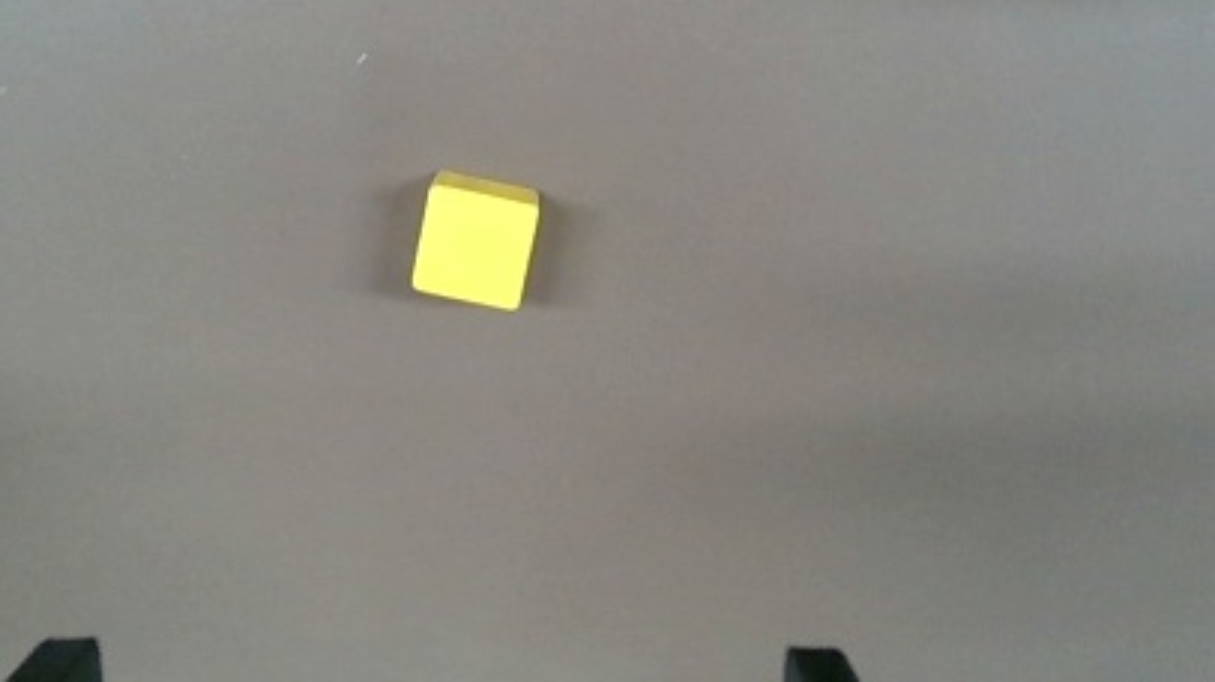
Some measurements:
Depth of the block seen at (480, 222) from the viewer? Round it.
It's roughly 0.52 metres from the lens.
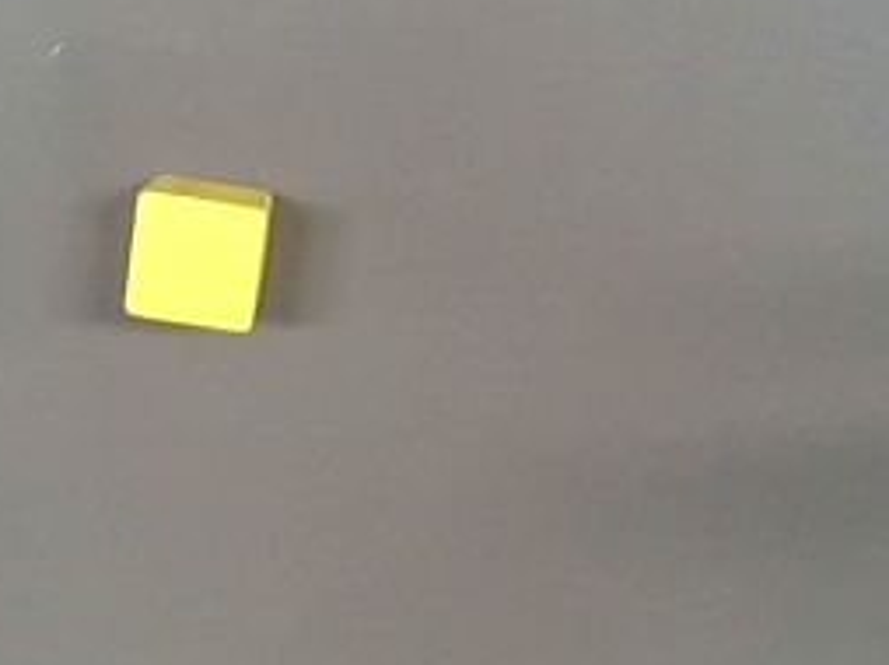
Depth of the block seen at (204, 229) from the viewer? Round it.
It's roughly 0.52 metres from the lens.
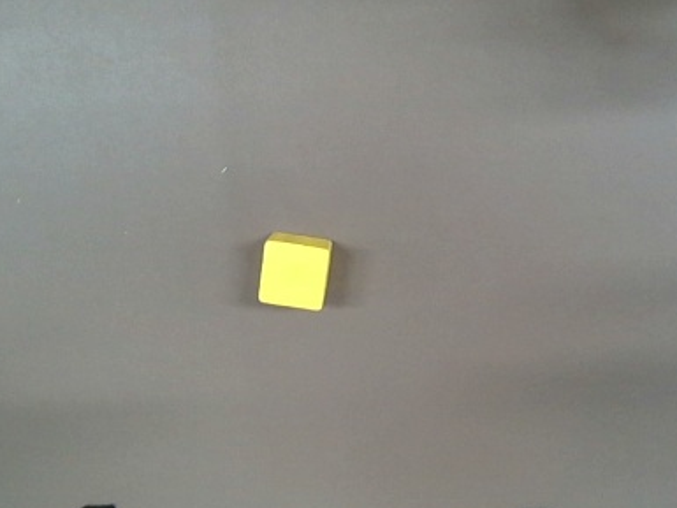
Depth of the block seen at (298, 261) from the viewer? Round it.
It's roughly 0.52 metres from the lens.
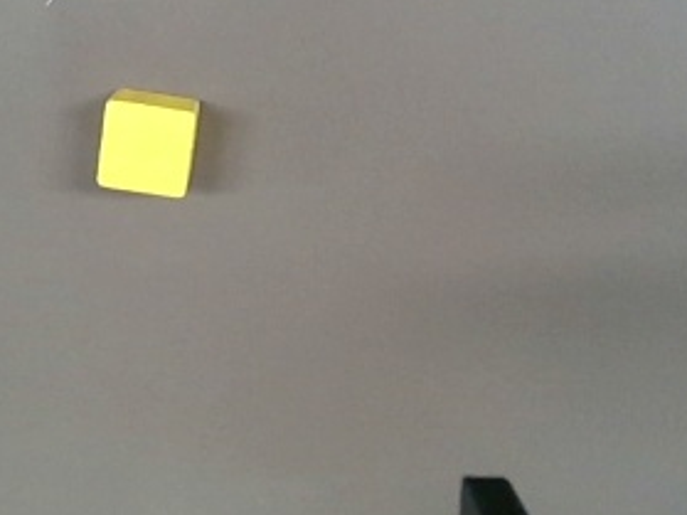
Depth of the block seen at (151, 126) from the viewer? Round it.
It's roughly 0.53 metres from the lens.
